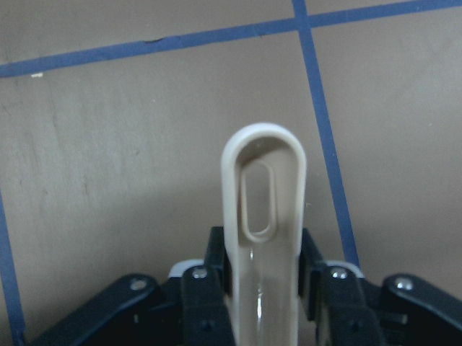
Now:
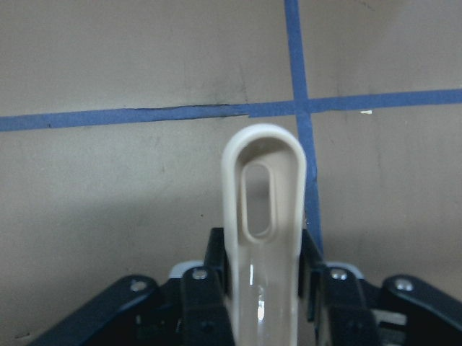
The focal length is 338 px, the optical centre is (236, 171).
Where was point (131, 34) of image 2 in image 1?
out of view
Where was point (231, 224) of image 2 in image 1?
moved
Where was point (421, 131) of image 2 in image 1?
[95, 87]
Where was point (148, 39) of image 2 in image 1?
out of view
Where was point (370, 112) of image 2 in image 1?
[41, 74]
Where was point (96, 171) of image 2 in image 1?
out of view
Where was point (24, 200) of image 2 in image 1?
out of view
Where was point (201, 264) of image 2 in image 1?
on the gripper
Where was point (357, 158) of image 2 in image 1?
[32, 120]
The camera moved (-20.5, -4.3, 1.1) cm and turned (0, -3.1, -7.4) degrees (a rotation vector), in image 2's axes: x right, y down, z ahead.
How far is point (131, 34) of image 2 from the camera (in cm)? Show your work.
Match in image 1: out of view, so can't triangulate
Depth by eye ≈ 23.1 cm
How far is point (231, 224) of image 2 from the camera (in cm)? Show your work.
Match in image 1: it moved, so can't triangulate
Depth by eye ≈ 13.6 cm
